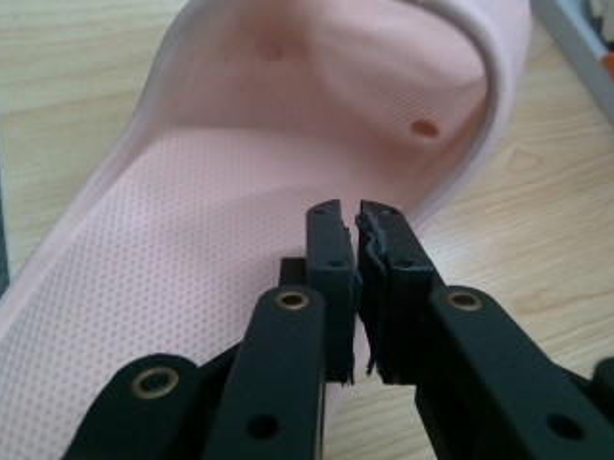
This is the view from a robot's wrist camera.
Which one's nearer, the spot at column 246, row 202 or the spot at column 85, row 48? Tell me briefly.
Looks like the spot at column 246, row 202.

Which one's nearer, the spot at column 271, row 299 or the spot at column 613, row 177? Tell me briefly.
Looks like the spot at column 271, row 299.

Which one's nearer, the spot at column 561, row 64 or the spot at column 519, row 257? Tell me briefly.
Looks like the spot at column 519, row 257.

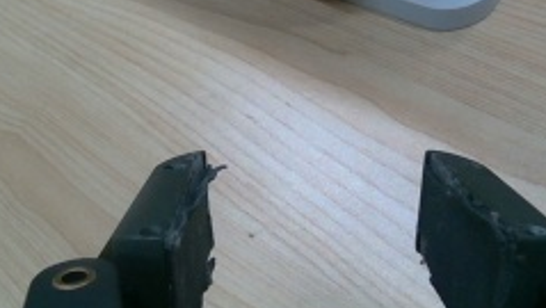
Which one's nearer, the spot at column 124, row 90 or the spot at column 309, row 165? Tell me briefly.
Looks like the spot at column 309, row 165.

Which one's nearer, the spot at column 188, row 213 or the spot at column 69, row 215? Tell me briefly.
Looks like the spot at column 188, row 213.

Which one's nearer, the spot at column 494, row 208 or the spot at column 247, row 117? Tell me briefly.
Looks like the spot at column 494, row 208.

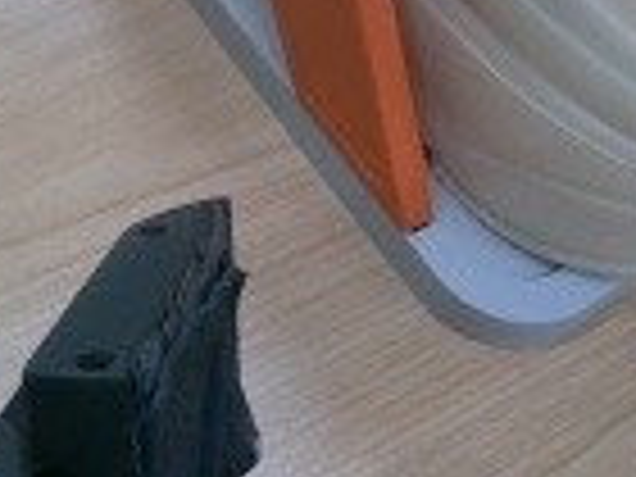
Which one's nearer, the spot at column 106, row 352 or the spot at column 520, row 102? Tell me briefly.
Looks like the spot at column 106, row 352.

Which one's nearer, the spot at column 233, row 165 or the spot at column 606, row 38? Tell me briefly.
Looks like the spot at column 606, row 38.

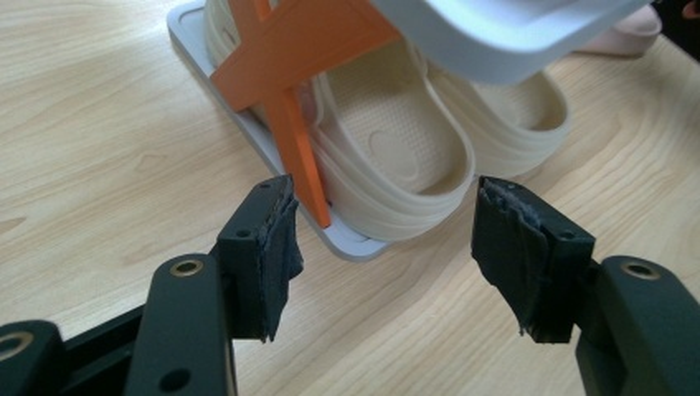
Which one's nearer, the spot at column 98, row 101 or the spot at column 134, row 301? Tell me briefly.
Looks like the spot at column 134, row 301.

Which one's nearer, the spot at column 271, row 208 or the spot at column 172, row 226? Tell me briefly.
Looks like the spot at column 271, row 208.

